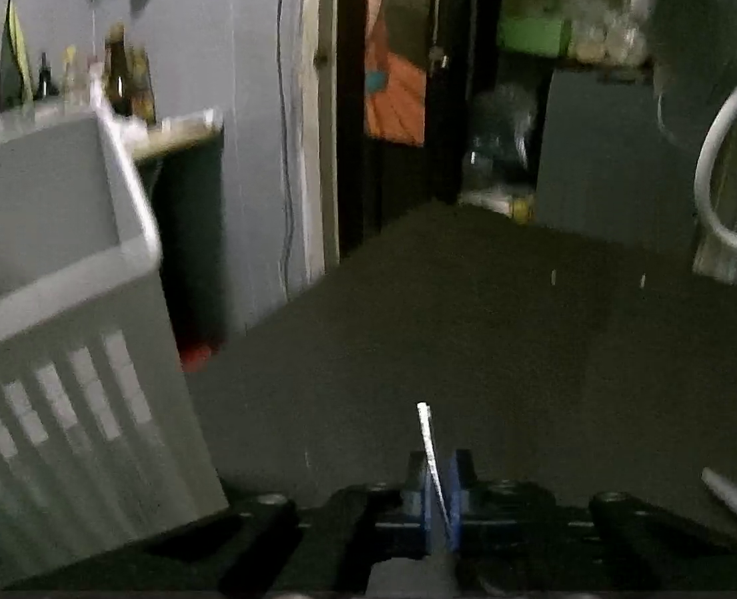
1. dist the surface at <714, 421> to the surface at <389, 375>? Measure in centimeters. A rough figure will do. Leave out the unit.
20
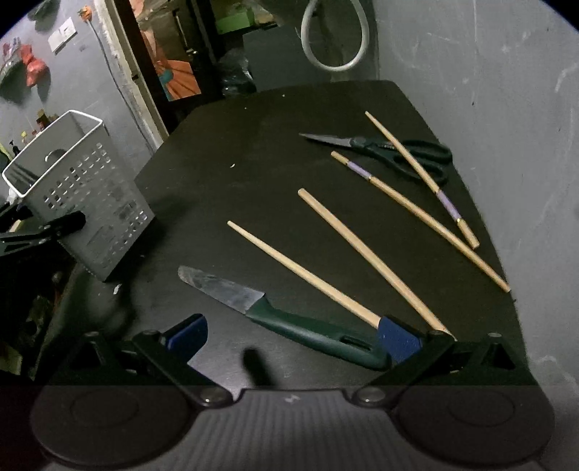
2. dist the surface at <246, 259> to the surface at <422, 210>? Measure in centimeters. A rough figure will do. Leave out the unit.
17
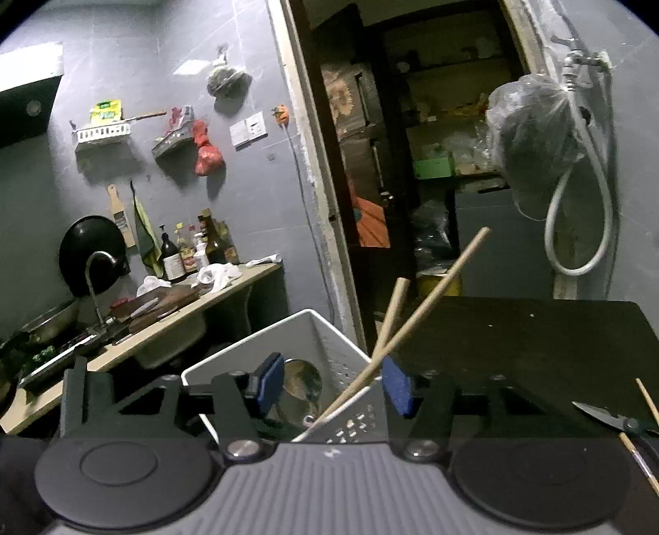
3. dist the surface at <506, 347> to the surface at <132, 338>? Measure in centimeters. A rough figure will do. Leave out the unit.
90
